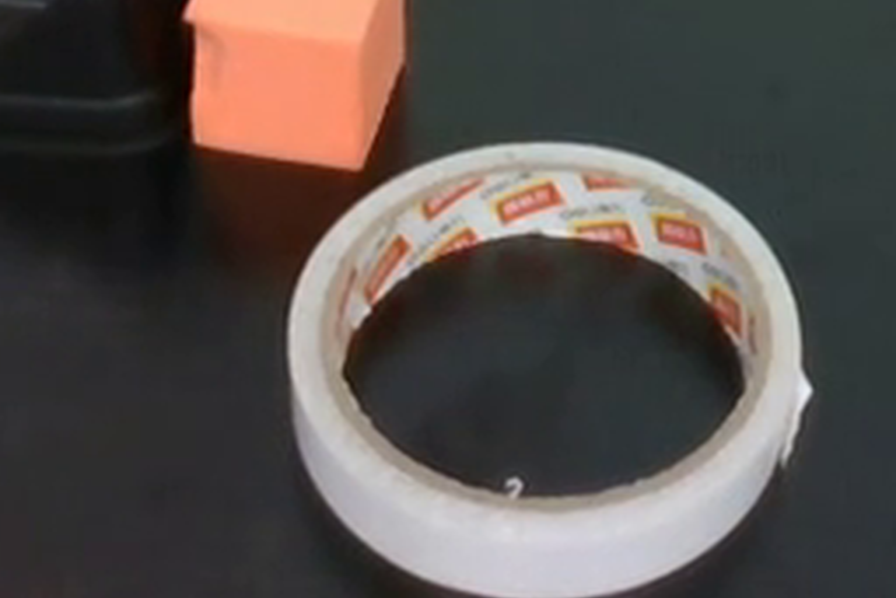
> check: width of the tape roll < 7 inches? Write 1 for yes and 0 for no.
1
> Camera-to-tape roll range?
14.7 inches or so.
